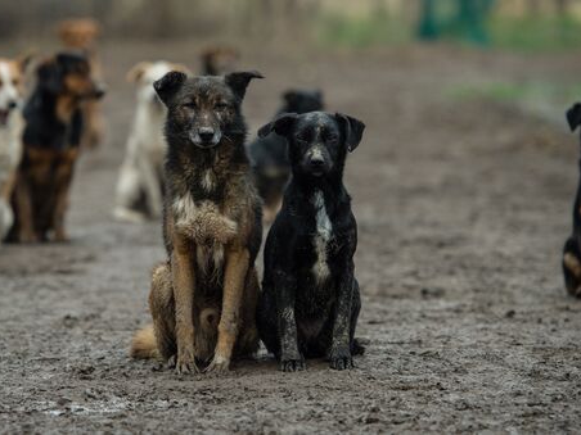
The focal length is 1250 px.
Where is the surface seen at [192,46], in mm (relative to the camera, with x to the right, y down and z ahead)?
(-2564, -4458, 32596)

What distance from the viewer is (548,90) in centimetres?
2495

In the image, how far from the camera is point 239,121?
273 inches

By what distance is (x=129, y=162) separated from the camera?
1437cm

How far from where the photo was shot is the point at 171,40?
34.1 m

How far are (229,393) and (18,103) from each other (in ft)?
20.4

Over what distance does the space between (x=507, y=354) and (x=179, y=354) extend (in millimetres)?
1899

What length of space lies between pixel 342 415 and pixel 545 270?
4967 millimetres

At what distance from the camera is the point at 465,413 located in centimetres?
591

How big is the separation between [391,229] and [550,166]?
14.6ft

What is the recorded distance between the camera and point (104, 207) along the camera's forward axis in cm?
1535

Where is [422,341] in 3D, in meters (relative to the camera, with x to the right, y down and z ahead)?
(0.81, 0.76, 7.64)

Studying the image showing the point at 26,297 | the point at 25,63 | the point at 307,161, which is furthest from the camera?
the point at 25,63

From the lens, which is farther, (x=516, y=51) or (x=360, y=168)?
(x=516, y=51)

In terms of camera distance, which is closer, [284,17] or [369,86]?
[369,86]

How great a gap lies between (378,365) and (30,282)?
427 centimetres

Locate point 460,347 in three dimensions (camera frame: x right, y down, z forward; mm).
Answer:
(1014, 773, 7444)

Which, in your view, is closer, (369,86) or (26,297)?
(26,297)

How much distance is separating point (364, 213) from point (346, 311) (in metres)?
7.28

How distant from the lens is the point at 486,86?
25715mm

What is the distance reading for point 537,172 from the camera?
16153 millimetres

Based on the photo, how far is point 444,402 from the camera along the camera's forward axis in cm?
613

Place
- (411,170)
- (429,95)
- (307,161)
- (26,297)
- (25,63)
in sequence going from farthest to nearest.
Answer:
1. (429,95)
2. (411,170)
3. (25,63)
4. (26,297)
5. (307,161)
